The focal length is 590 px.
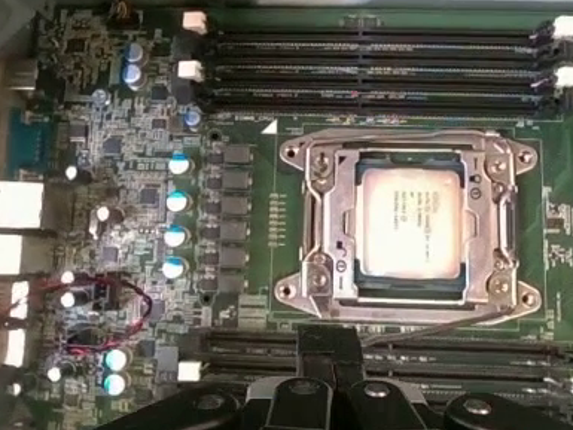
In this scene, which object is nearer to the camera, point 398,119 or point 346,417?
point 346,417

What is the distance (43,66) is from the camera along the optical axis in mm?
229

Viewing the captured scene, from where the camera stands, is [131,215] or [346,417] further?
[131,215]

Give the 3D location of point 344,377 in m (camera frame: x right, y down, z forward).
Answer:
(0.013, 0.036, 0.134)

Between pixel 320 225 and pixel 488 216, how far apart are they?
6.5 centimetres

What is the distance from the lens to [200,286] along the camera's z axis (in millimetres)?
237

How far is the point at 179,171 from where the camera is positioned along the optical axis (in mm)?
233

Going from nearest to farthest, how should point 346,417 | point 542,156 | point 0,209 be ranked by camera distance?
point 346,417
point 0,209
point 542,156

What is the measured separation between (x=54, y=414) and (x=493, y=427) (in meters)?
0.189

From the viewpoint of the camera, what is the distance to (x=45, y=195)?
21.8 centimetres

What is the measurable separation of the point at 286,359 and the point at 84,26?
16.4cm

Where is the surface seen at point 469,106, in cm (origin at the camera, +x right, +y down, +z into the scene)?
(7.4, -4.4, 23.4)

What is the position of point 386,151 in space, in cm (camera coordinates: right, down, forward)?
(4.0, -2.6, 23.5)

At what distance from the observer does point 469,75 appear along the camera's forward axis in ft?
0.778

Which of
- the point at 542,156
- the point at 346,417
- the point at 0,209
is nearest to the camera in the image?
the point at 346,417

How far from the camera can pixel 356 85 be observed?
23.7cm

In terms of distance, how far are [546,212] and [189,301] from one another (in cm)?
14.6

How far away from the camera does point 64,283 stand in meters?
0.231

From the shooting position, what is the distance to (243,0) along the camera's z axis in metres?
0.244

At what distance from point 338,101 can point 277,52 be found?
3.3 cm

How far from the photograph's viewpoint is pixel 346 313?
23.4cm
